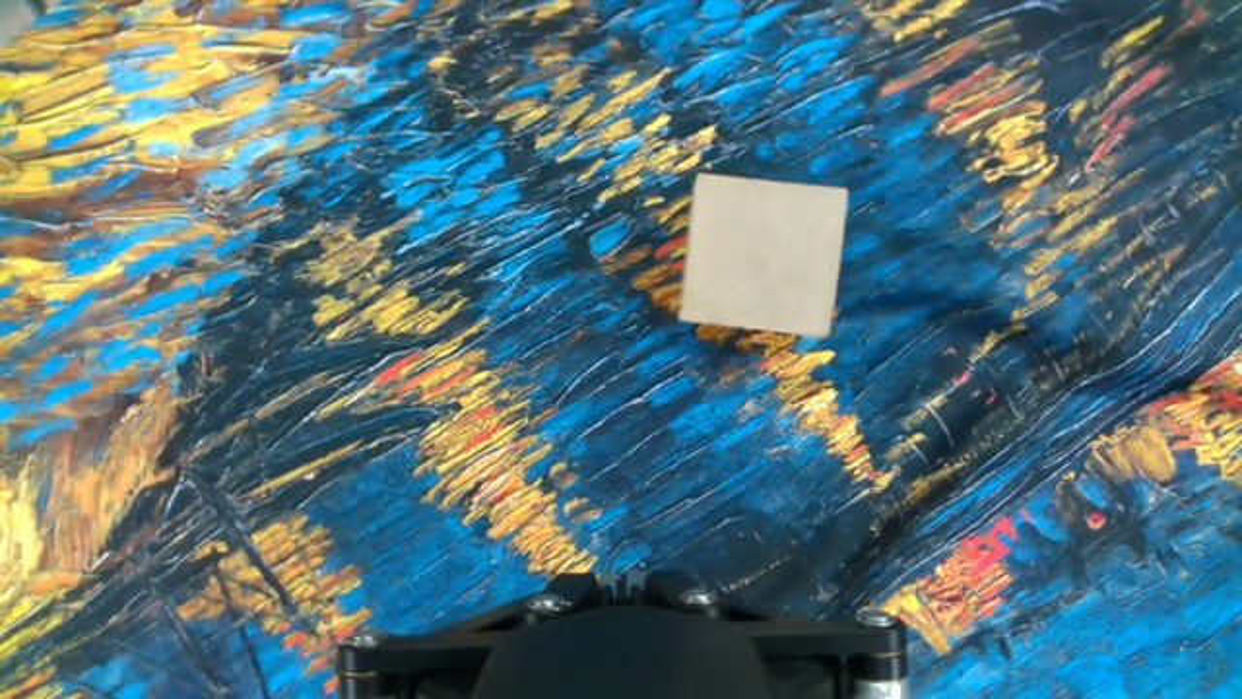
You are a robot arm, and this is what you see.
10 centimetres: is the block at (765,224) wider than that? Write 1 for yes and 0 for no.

0

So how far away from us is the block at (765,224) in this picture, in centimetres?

~34.3 centimetres.

